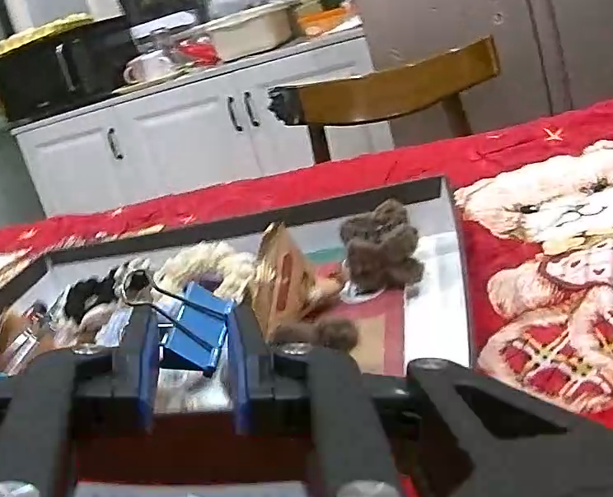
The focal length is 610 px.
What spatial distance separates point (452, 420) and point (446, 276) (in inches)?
10.56

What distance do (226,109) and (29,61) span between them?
2.487ft

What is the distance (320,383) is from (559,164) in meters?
0.404

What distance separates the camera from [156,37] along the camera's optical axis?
2.096m

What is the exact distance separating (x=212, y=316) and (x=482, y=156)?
432 mm

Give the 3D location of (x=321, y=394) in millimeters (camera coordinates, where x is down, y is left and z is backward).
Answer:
(21, -3, -87)

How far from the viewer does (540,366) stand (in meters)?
0.257

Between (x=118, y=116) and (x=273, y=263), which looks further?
(x=118, y=116)

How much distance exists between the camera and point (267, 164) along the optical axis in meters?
1.916

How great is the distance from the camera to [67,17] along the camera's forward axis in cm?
201.9

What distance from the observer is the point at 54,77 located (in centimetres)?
193.8

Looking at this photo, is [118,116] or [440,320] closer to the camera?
[440,320]

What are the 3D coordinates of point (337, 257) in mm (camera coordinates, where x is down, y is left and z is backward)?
(6, -20, -400)

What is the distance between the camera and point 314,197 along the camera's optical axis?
552 mm

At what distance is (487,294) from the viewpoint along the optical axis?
1.057 feet

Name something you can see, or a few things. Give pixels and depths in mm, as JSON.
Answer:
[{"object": "darker blue clip", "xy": [193, 328], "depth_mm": 135}]

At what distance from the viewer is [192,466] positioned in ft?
0.763

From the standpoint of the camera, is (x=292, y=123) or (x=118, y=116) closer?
(x=292, y=123)
